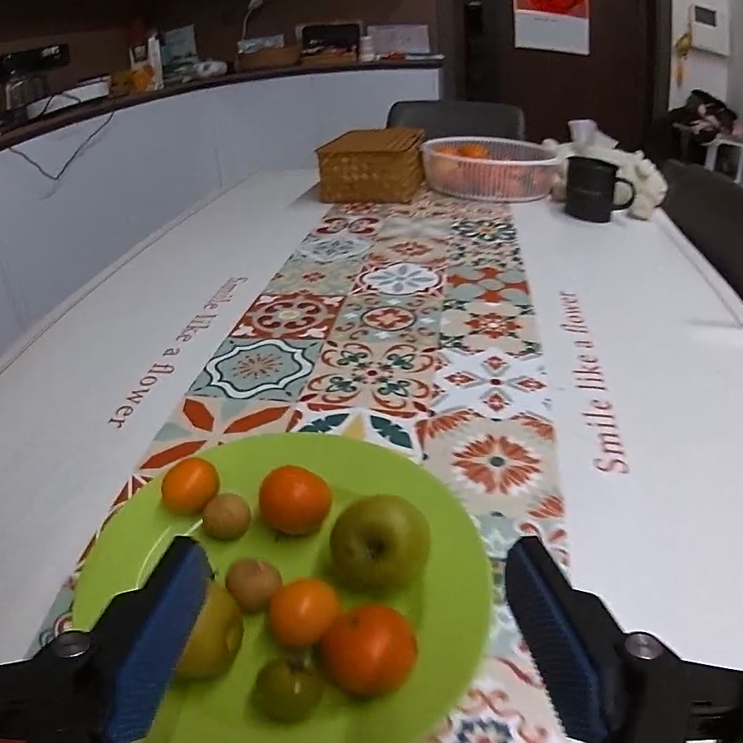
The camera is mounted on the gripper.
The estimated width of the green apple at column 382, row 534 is 0.048 m.
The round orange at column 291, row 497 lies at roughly 0.265 m from the camera.
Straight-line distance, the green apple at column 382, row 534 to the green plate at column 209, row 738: 0.127 m.
